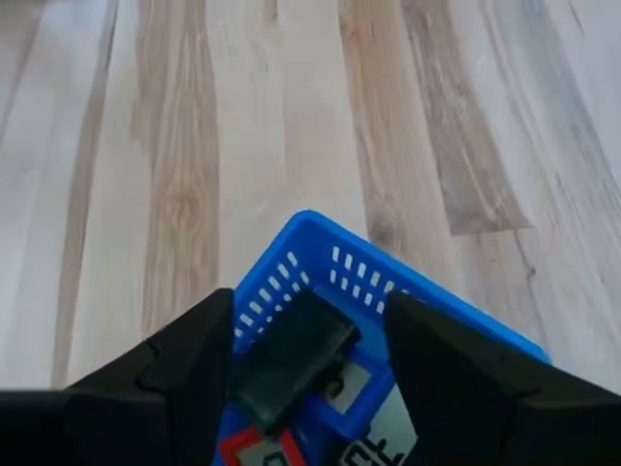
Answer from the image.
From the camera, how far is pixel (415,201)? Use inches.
Around 9.7 inches

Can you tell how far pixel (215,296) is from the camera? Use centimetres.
Around 9.8 centimetres

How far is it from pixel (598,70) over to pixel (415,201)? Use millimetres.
Around 137 millimetres

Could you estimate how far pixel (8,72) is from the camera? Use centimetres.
Around 32.7 centimetres

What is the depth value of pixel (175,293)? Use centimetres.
Around 24.1 centimetres

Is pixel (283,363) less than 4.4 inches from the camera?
No

